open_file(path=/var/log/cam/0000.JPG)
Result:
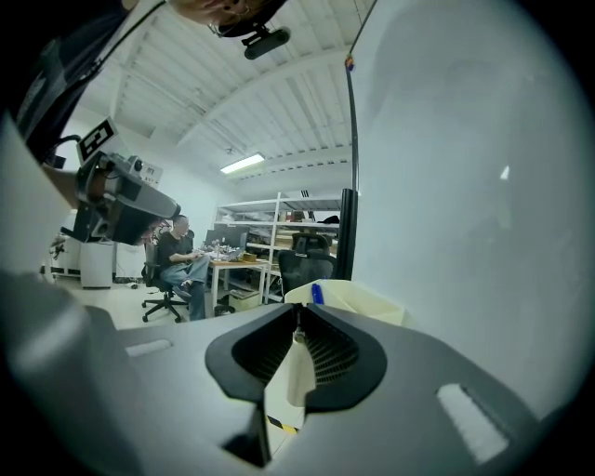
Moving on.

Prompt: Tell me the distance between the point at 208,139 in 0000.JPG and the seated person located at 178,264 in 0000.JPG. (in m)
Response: roughly 2.34 m

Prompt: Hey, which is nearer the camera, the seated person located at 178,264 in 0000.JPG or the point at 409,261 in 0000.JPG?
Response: the point at 409,261 in 0000.JPG

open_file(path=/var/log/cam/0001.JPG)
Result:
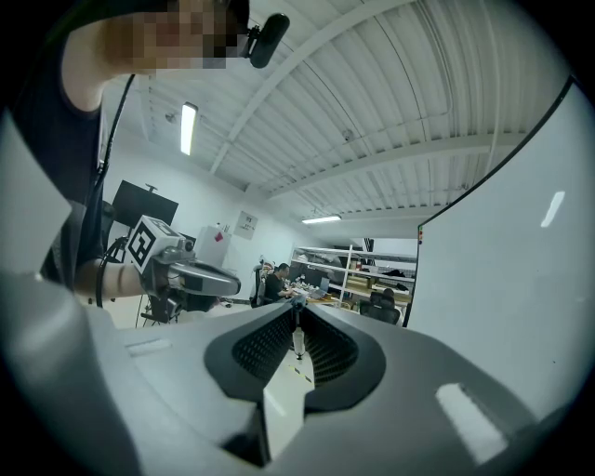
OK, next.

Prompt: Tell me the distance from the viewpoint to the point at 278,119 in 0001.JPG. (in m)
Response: roughly 1.47 m

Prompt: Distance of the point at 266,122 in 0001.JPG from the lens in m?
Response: roughly 1.54 m

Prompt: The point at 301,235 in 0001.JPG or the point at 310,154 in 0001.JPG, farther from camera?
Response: the point at 301,235 in 0001.JPG

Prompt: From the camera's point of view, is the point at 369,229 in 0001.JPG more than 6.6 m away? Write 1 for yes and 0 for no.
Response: 0

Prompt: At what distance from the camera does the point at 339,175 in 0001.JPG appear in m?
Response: roughly 1.98 m

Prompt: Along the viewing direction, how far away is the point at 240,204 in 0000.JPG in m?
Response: roughly 2.84 m

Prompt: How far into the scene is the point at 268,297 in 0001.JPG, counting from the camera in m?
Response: roughly 2.05 m

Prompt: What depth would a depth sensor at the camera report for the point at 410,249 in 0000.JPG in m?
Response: roughly 0.13 m

